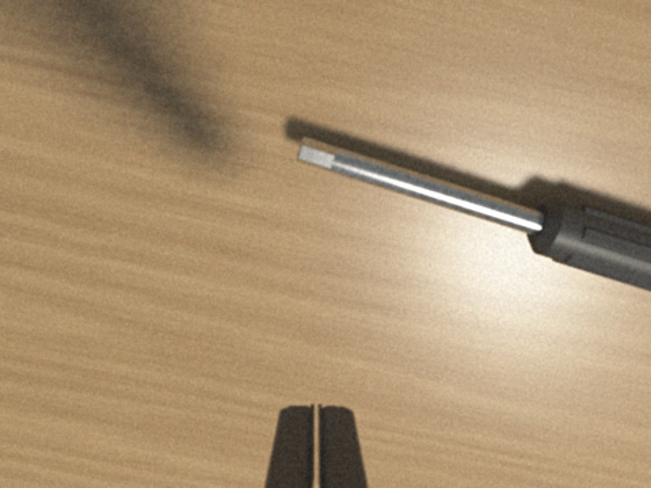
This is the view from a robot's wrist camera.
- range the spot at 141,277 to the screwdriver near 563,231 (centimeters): 13.2
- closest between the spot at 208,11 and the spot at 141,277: spot at 208,11
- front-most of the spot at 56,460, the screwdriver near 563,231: screwdriver near 563,231
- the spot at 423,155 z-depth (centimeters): 18.2
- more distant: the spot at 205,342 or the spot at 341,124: spot at 205,342
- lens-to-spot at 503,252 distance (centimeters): 19.5
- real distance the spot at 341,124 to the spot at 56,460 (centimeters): 16.6
